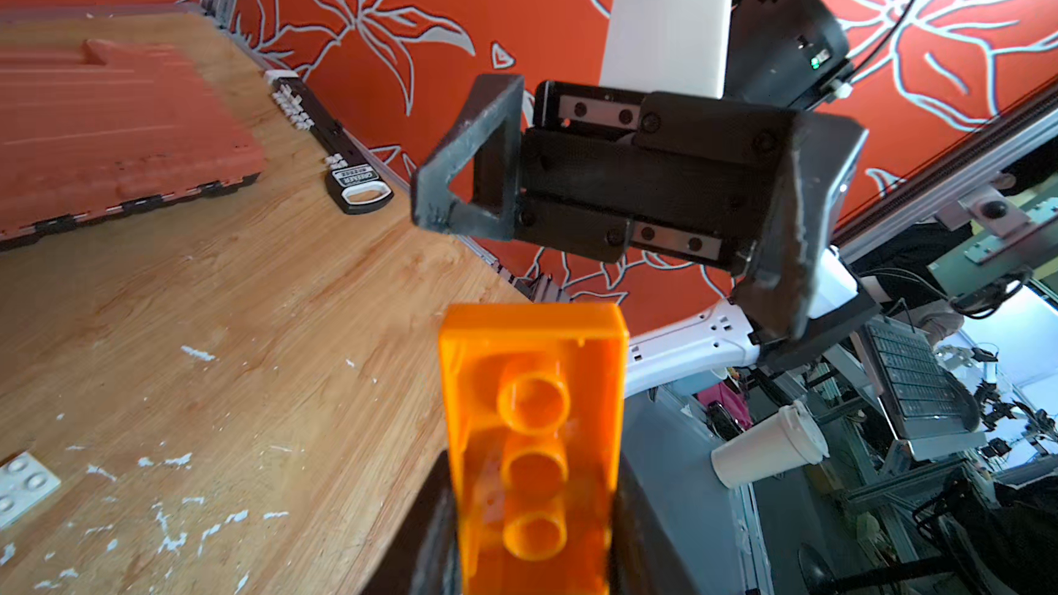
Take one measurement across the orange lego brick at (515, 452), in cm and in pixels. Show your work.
Real span ≈ 3.2 cm
Endpoints: (449, 452), (619, 452)
Span in the image = 619 - 449 = 170 px
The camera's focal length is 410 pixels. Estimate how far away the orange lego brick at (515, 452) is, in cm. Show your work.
Depth = focal length · real span / span in the image = 410 · 3.2 / 170 = 7.7 cm
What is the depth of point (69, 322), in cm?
34.7
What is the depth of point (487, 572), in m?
0.08
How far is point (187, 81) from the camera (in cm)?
49.8
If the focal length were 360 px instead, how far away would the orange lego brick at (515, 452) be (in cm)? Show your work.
Depth = focal length · real span / span in the image = 360 · 3.2 / 170 = 6.8 cm
